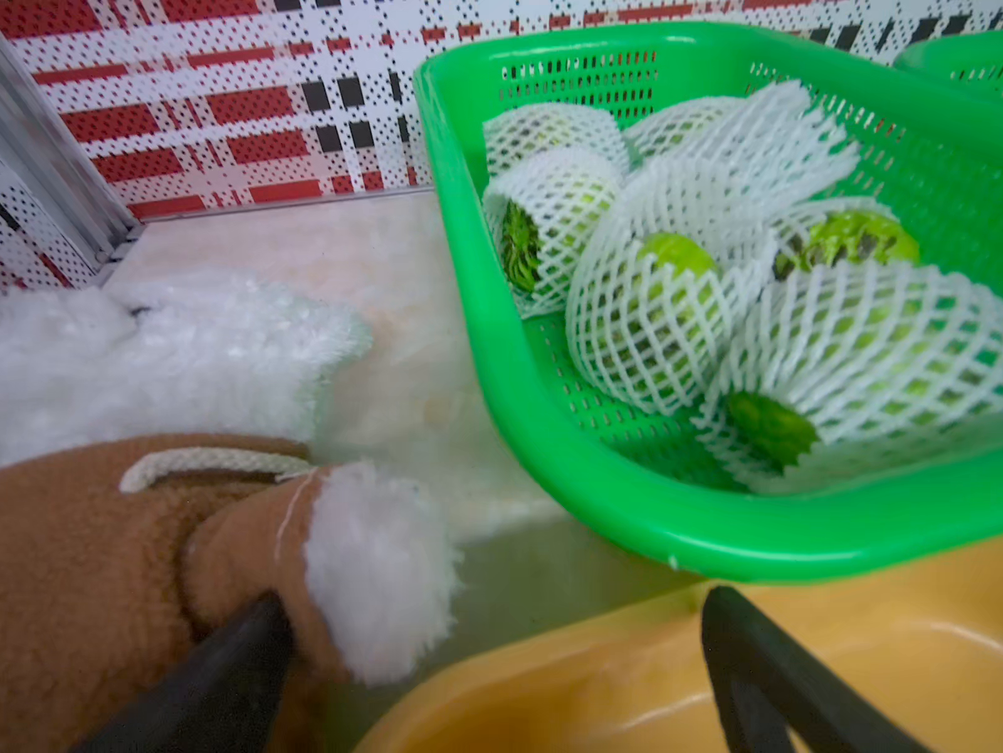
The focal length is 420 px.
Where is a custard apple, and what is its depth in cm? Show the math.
Position in the image: (676, 252)
Opposite edges: (593, 237), (739, 324)
Apparent span = √((739 - 593)² + (324 - 237)²) = 170 px
Physical span ≈ 6.5 cm
Distance = focal length · physical span / apparent span = 420 · 6.5 / 170 = 16.1 cm
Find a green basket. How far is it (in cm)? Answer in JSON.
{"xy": [511, 416], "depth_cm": 10.2}
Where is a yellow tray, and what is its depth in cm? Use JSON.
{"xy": [896, 652], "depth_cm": 14.5}
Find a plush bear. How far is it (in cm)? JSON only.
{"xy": [101, 371], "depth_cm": 12.9}
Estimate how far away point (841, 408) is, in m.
0.14
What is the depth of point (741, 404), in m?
0.16
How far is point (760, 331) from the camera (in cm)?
15.6
